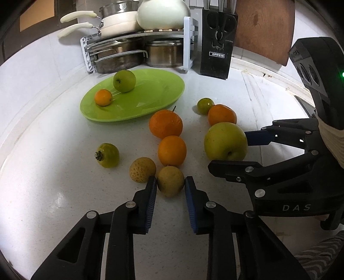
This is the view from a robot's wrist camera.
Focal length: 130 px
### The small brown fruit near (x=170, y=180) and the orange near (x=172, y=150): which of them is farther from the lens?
The orange is further away.

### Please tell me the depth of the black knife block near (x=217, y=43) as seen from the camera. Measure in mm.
The black knife block near (x=217, y=43) sits about 253 millimeters away.

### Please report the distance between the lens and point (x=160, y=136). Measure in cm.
Looks like 15.4 centimeters.

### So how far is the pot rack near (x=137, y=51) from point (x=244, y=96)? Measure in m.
~0.337 meters

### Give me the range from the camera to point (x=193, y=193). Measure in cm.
Its depth is about 8.9 centimeters.

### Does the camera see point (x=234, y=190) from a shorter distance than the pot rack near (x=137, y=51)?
yes

